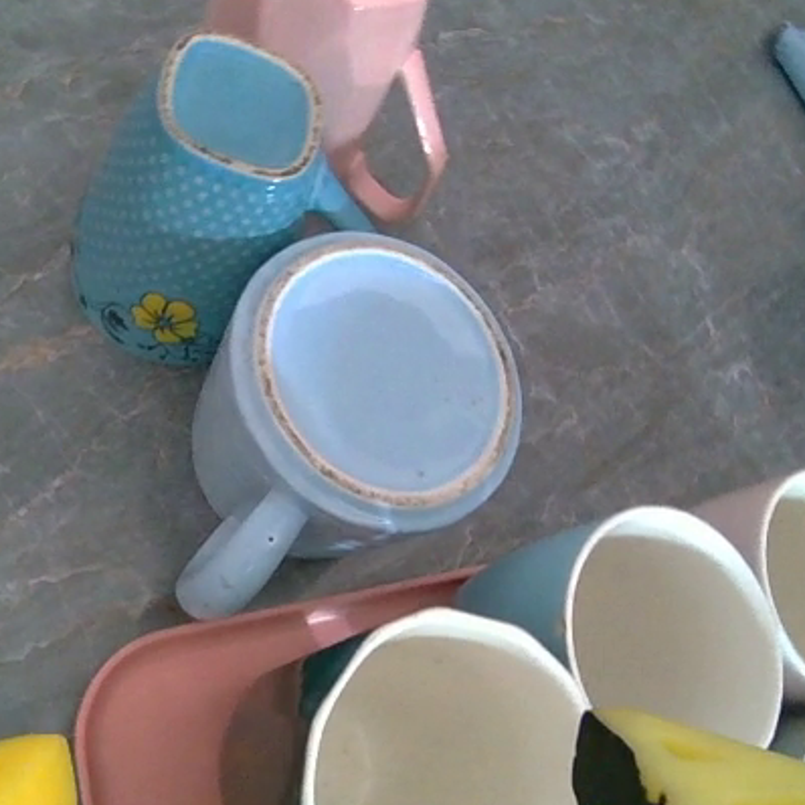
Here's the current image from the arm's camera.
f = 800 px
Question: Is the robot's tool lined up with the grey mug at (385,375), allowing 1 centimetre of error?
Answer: no

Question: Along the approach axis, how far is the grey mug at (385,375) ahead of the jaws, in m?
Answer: 0.170

